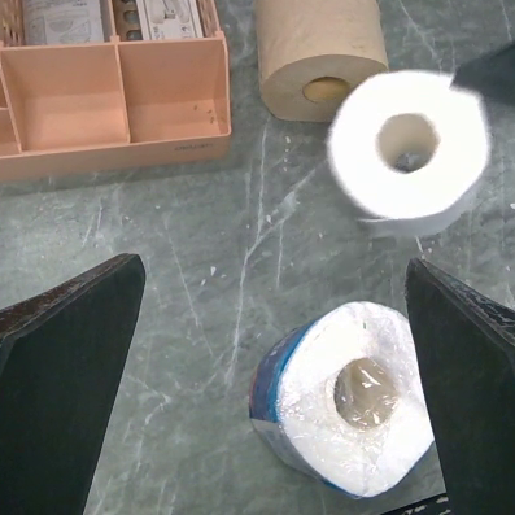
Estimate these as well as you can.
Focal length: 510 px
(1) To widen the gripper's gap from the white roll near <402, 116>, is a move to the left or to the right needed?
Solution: left
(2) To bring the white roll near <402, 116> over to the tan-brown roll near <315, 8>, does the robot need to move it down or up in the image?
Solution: up
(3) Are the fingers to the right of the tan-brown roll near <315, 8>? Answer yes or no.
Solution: no
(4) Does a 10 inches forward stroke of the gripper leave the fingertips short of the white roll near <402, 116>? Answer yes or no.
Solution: no
